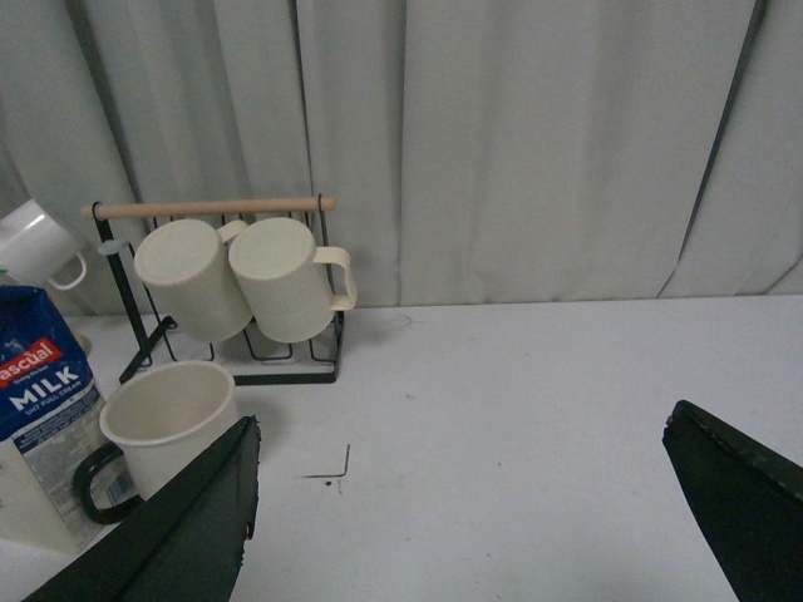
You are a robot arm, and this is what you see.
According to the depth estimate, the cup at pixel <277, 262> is 433 mm from the camera.
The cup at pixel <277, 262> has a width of 98 mm.
